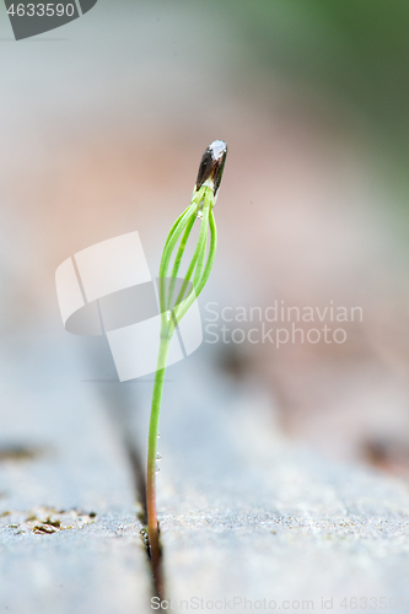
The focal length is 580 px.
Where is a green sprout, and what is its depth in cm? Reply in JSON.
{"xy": [183, 300], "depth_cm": 5.9}
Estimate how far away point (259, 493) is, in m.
0.07
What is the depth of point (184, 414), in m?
0.08
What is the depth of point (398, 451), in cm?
7.6
